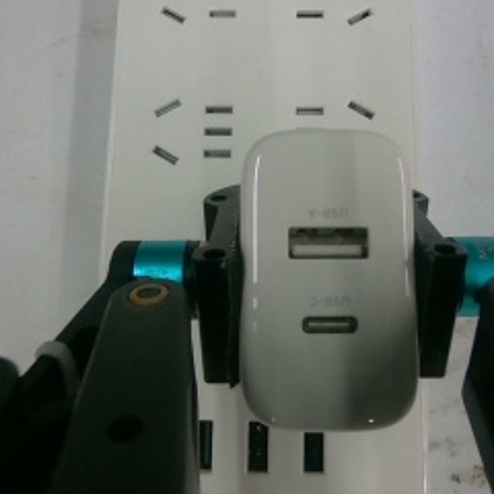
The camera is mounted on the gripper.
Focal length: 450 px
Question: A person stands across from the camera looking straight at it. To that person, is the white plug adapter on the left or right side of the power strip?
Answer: left

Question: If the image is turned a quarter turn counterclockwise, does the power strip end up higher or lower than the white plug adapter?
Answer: lower

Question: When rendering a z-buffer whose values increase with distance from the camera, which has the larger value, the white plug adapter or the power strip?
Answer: the power strip

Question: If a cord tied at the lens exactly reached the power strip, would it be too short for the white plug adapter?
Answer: no

